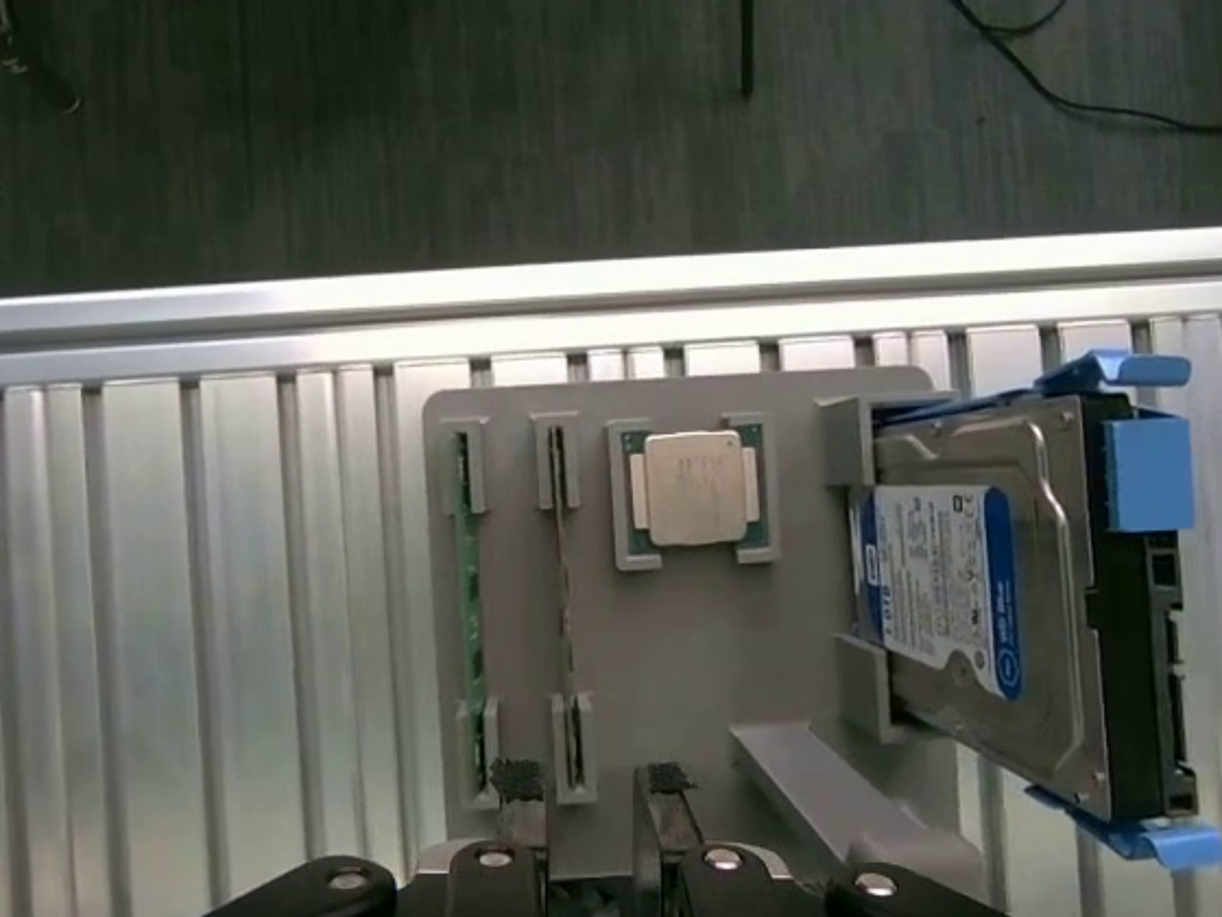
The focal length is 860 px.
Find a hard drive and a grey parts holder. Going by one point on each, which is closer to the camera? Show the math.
Hard drive: at (1022, 605), depth ≈ 22.5 cm
Grey parts holder: at (697, 645), depth ≈ 34.3 cm
Depths: 22.5 < 34.3
Closer: hard drive
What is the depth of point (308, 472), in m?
0.351
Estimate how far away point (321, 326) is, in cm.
35.7
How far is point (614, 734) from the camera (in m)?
0.341
